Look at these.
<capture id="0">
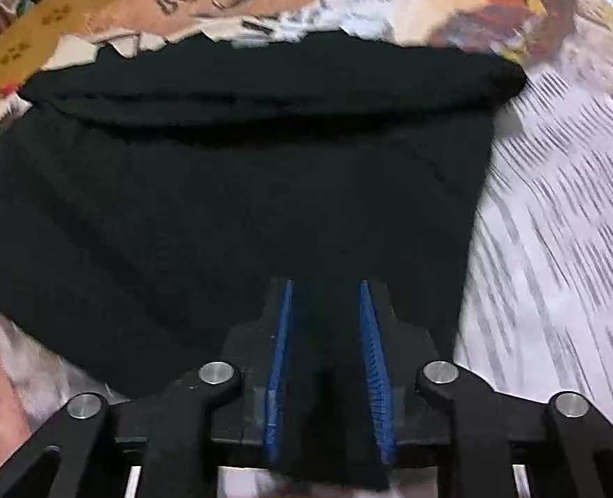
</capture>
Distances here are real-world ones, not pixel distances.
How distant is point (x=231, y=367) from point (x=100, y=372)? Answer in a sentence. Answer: The straight-line distance between point (x=100, y=372) and point (x=231, y=367) is 13.3 cm.
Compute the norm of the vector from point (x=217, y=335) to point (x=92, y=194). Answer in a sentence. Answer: The estimated distance from point (x=92, y=194) to point (x=217, y=335) is 13.3 cm.
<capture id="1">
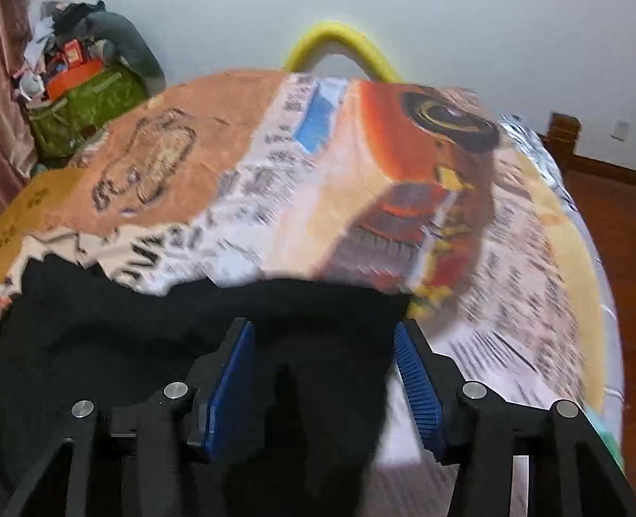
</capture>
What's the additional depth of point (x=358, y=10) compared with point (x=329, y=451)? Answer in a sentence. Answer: Measured from the camera, point (x=358, y=10) sits behind point (x=329, y=451) by 78.6 cm.
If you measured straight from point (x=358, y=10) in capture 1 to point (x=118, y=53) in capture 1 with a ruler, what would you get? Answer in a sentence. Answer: distance from point (x=358, y=10) in capture 1 to point (x=118, y=53) in capture 1 is roughly 108.2 cm
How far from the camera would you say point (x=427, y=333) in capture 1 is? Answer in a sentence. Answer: The scene depth at point (x=427, y=333) in capture 1 is 17.7 cm.
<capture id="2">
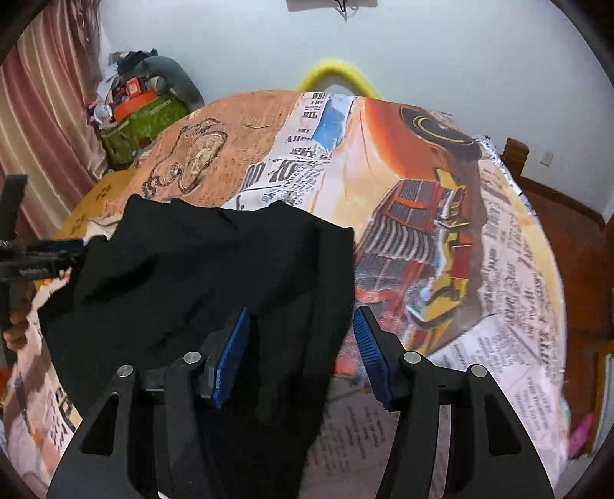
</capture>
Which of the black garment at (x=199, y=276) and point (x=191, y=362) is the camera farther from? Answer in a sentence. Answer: Depth comparison of the black garment at (x=199, y=276) and point (x=191, y=362): the farther is the black garment at (x=199, y=276).
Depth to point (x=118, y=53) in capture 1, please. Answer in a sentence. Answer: Point (x=118, y=53) in capture 1 appears at a camera distance of 108.0 cm.
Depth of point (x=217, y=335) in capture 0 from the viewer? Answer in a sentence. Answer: The distance between the lens and point (x=217, y=335) in capture 0 is 19.0 cm.
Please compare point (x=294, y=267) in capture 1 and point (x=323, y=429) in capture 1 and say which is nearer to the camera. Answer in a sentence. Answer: For point (x=294, y=267) in capture 1 versus point (x=323, y=429) in capture 1, closer to the camera is point (x=323, y=429) in capture 1.
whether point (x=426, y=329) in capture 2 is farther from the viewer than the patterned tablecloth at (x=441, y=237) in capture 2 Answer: No
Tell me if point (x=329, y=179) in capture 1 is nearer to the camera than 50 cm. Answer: Yes
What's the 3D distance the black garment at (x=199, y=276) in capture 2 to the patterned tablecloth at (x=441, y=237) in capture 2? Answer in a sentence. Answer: The vector from the black garment at (x=199, y=276) in capture 2 to the patterned tablecloth at (x=441, y=237) in capture 2 has a length of 20.1 cm.
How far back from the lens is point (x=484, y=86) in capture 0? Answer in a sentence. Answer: The z-distance from the camera to point (x=484, y=86) in capture 0 is 23.7 cm.
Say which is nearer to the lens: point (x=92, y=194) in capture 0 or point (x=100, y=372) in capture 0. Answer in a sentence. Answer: Of point (x=92, y=194) in capture 0 and point (x=100, y=372) in capture 0, nearest the camera position is point (x=100, y=372) in capture 0.
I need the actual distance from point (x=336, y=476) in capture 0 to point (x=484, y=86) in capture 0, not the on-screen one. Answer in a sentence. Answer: distance from point (x=336, y=476) in capture 0 to point (x=484, y=86) in capture 0 is roughly 23.1 cm
